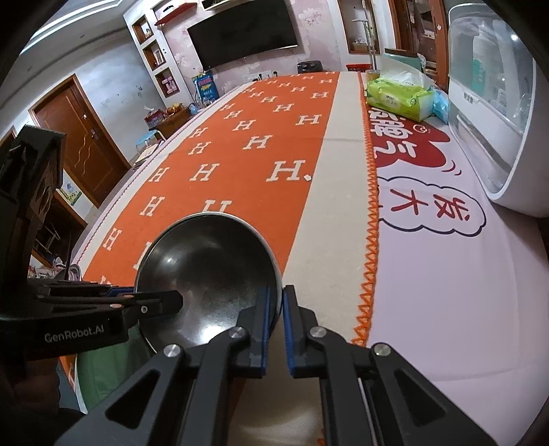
Query: I need to know: is point (143, 196) over 30 inches from the camera? True or false?
Result: false
Query: Which one is farther, camera-wise: point (336, 190) or point (265, 271)?
Result: Point (336, 190) is further away.
Query: Distance of point (436, 149) from the lens?
Result: Somewhere near 9.4 inches.
Query: Looking at this photo, what's the depth of point (123, 91)?
Result: Around 85.1 inches.
Query: Quick check: how far is point (436, 149) from point (143, 196)?
Result: Approximately 21.0 inches.
Query: Estimate how far from the lens point (166, 300) is.
Result: Estimated at 5.3 inches.
Query: What is the distance between the camera and point (435, 196)?
Result: That's 7.6 inches.
Query: Now find how far point (265, 271) is from point (166, 300).
Result: About 3.0 inches apart.
